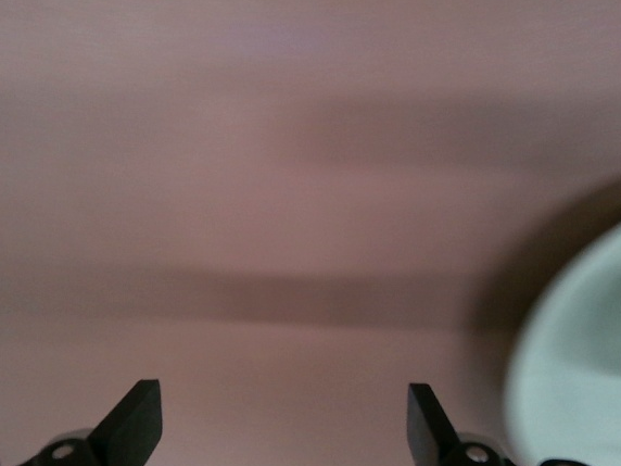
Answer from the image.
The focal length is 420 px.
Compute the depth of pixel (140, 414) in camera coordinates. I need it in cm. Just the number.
13.3

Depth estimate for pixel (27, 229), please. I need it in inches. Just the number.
8.9

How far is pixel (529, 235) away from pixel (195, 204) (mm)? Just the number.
173

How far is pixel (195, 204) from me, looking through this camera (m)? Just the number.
0.218

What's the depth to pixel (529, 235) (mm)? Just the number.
216

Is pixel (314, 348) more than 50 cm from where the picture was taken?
nope

